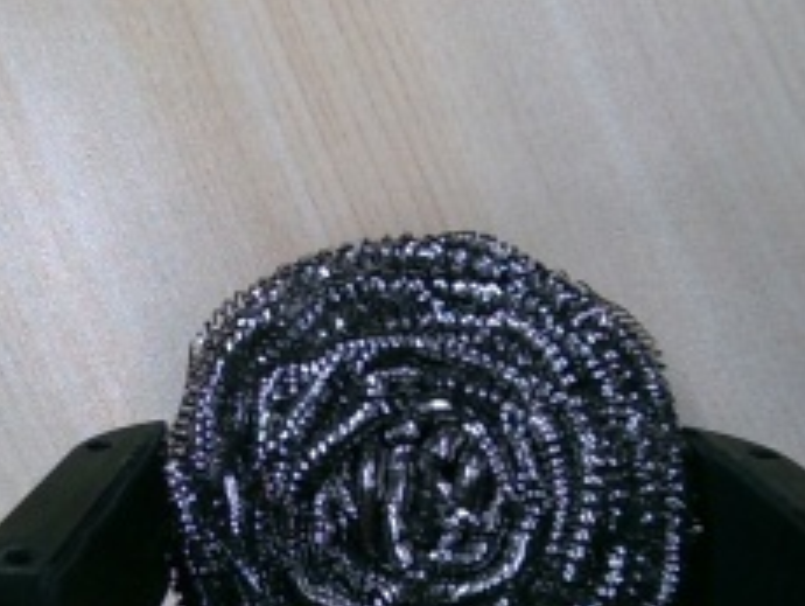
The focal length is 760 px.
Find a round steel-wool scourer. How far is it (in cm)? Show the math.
Location: (428, 485)
Endpoints: (179, 523), (685, 488)
Apparent span = √((685 − 179)² + (523 − 488)²) = 507 px
Physical span ≈ 5.1 cm
Distance = focal length × physical span / apparent span = 760 × 5.1 / 507 = 7.6 cm
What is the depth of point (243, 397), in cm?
7.6
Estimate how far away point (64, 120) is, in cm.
11.7
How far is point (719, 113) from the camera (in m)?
0.109
